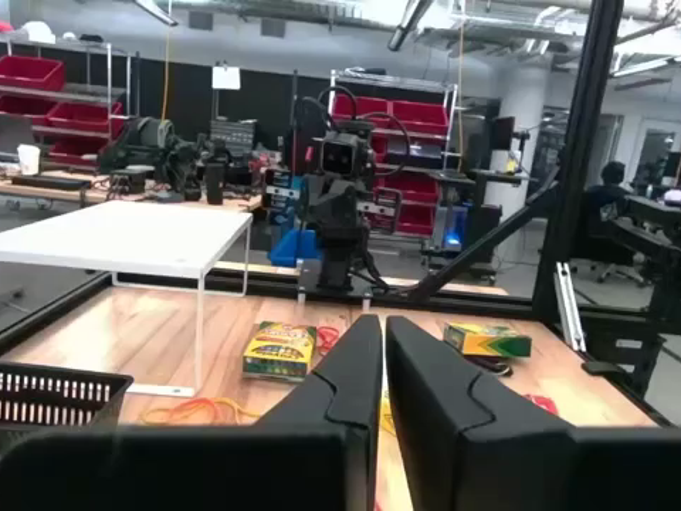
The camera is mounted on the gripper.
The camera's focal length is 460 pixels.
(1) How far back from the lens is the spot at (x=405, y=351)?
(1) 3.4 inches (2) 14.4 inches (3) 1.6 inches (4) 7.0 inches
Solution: 1
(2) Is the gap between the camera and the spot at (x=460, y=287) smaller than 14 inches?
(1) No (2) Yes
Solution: 1
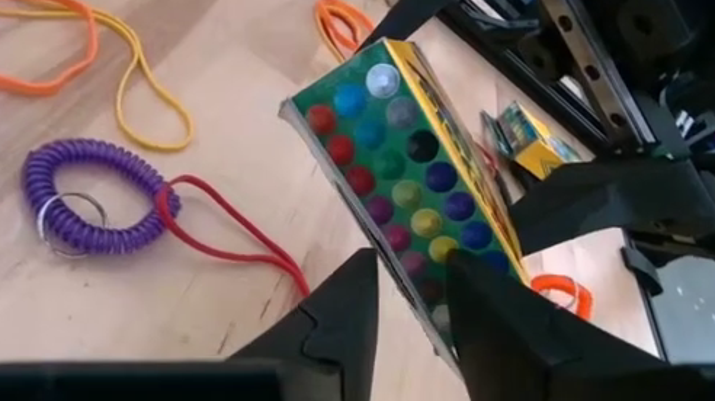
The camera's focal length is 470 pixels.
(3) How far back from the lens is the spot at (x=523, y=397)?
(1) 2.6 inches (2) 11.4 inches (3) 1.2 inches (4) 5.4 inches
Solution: 1
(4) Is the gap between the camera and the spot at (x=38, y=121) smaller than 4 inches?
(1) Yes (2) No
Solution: 2
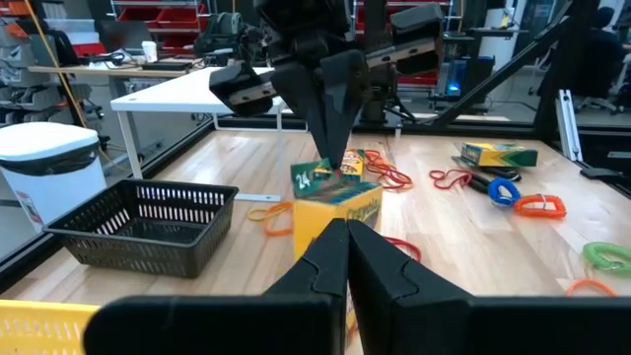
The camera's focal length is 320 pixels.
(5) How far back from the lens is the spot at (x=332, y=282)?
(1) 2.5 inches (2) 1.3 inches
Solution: 1
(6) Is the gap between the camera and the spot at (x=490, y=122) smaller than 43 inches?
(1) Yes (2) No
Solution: 1
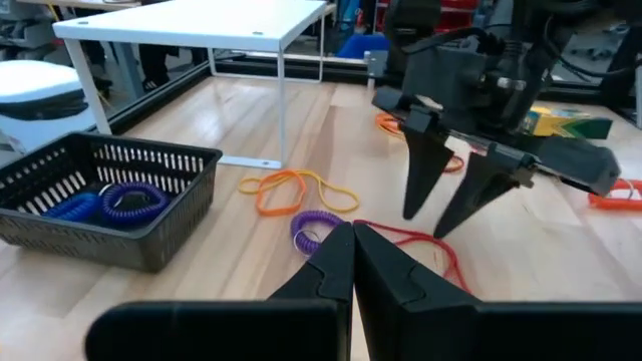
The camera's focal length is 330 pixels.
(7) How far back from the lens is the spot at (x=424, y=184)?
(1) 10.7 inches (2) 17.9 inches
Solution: 1
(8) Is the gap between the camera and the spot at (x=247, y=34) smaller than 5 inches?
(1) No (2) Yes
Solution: 1
